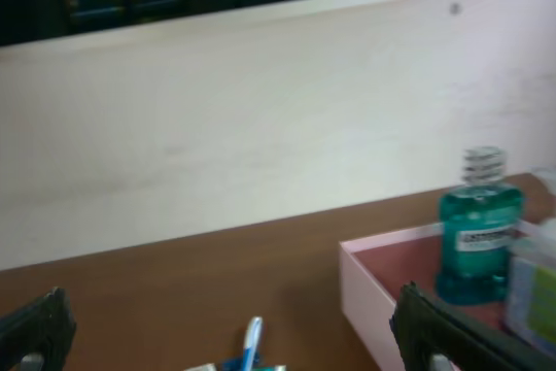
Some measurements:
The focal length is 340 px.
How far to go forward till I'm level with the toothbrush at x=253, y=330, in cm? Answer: 18.1 centimeters.
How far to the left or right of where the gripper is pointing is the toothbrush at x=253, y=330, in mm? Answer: Right: 19 millimeters.
